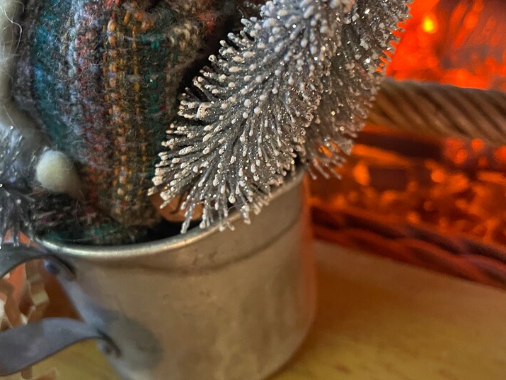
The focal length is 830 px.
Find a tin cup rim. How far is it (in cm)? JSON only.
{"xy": [159, 243], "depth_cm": 19.5}
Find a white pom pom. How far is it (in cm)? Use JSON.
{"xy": [57, 172], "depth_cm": 19.0}
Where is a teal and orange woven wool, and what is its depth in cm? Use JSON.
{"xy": [112, 57], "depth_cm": 17.0}
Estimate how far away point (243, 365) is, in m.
0.233
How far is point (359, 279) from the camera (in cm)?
28.0
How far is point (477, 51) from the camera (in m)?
0.254
